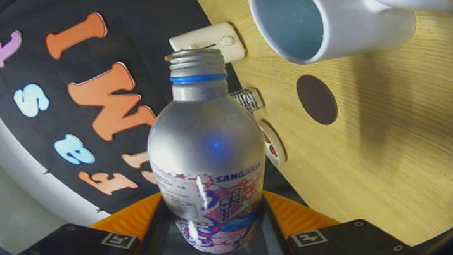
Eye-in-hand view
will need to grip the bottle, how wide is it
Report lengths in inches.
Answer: 2.2 inches
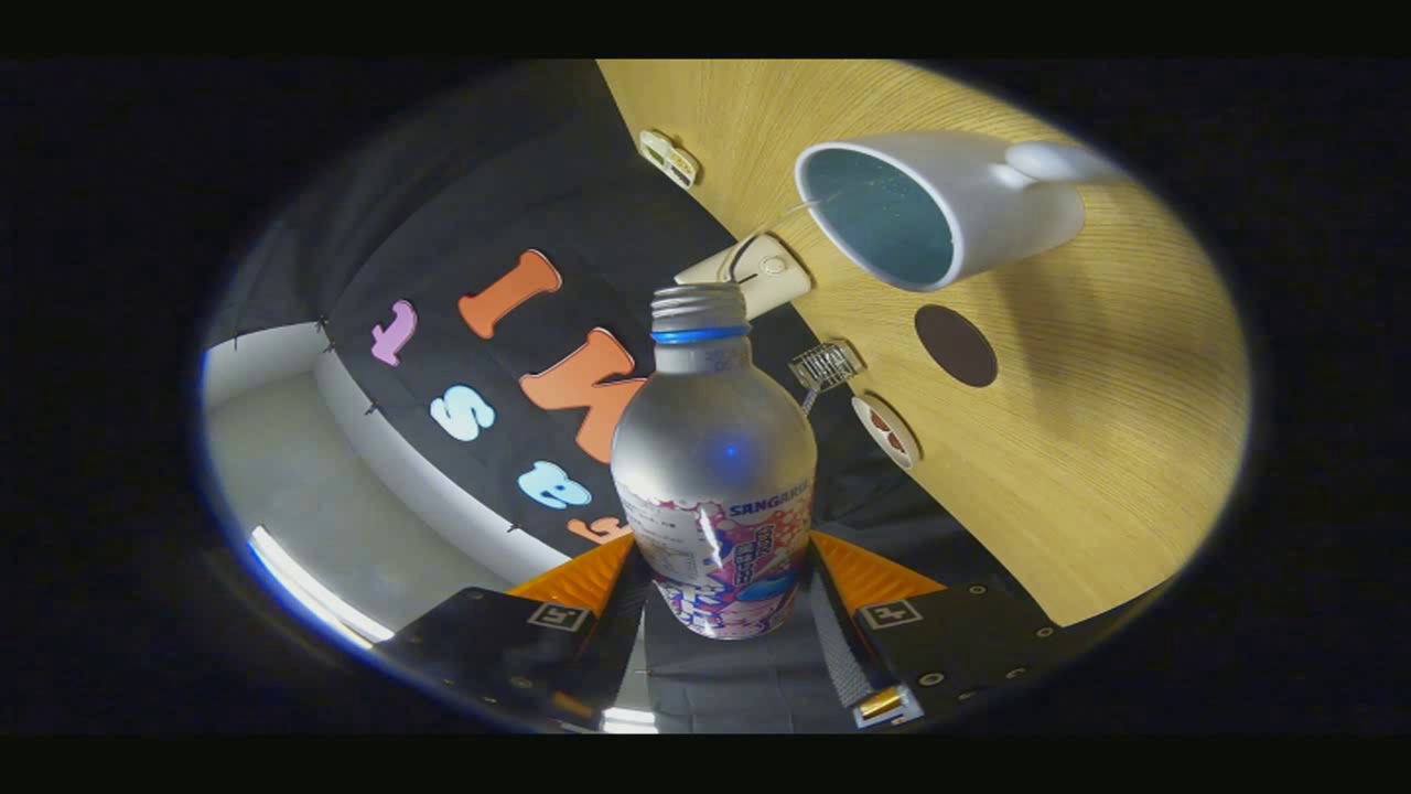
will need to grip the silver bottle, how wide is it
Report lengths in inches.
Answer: 2.3 inches
